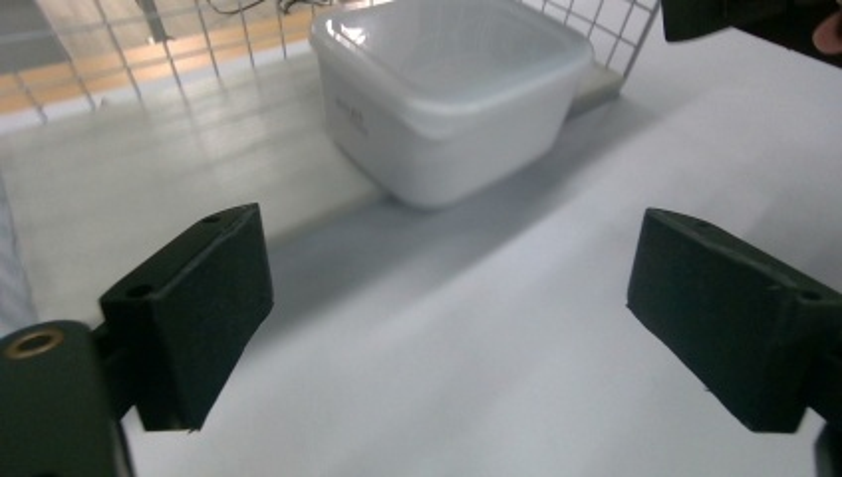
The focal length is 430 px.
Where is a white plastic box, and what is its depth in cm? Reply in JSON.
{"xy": [451, 94], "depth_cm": 17.6}
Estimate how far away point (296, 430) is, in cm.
16.4
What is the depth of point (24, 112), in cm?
26.3
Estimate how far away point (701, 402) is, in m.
0.184
